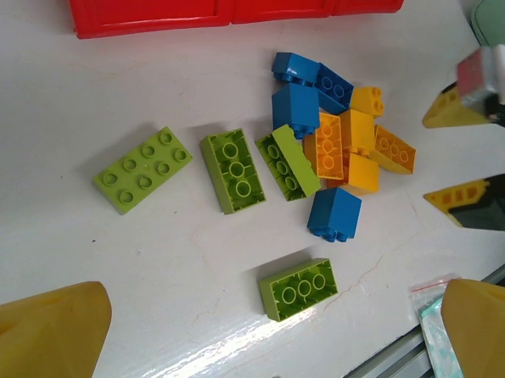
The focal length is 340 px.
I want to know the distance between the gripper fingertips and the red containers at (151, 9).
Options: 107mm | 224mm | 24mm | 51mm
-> 224mm
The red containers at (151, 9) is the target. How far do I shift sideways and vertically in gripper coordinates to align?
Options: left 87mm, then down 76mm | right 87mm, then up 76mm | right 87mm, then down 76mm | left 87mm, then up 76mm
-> left 87mm, then up 76mm
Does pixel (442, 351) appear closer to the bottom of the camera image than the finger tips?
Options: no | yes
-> yes
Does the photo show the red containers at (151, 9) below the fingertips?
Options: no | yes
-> no
